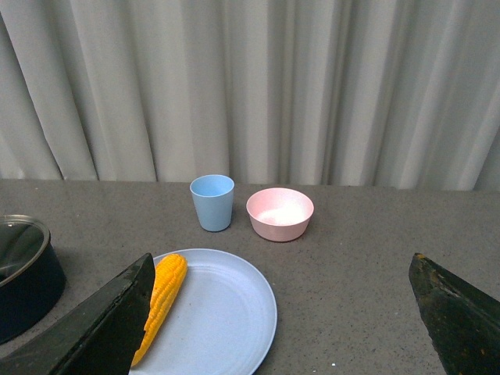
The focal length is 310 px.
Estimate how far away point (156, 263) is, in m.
0.460
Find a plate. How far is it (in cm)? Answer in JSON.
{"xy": [227, 312], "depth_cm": 41.1}
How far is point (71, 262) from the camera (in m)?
0.506
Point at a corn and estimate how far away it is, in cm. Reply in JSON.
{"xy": [161, 301], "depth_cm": 38.5}
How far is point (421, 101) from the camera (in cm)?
61.7
